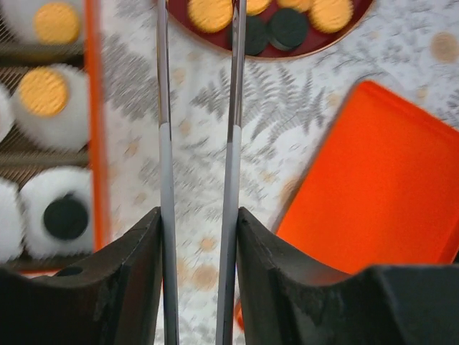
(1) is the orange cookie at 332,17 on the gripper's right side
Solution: yes
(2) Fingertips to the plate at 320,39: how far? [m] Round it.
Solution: 0.31 metres
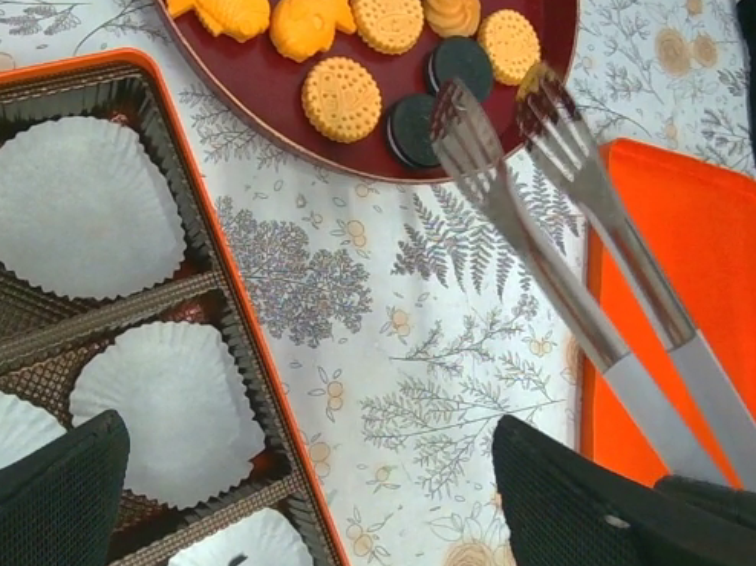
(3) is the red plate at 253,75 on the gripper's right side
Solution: no
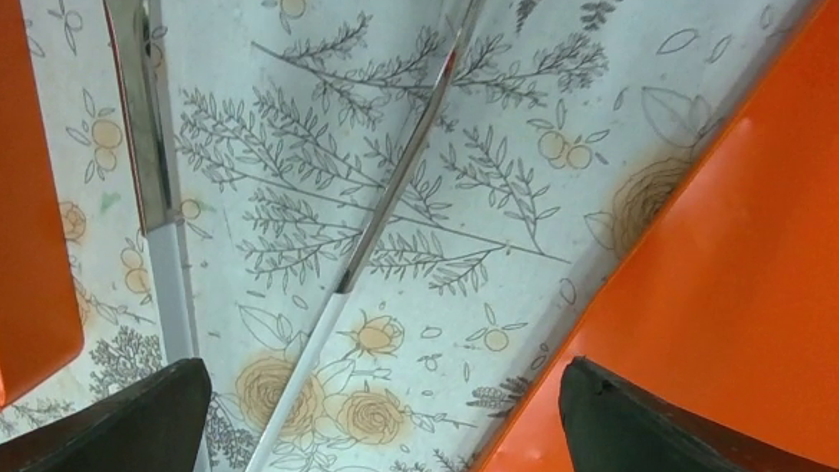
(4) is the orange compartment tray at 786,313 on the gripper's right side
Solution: yes
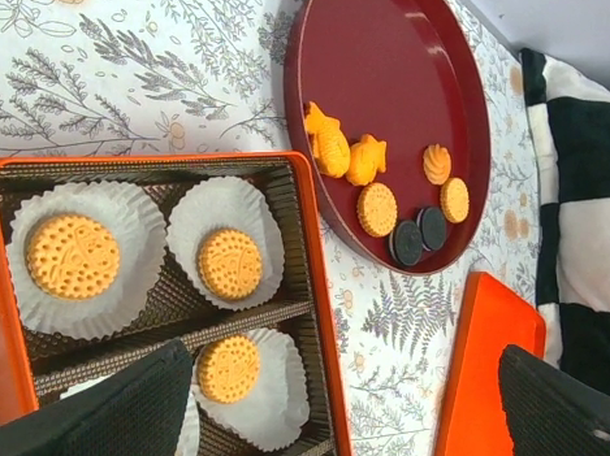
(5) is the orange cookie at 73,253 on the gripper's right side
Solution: no
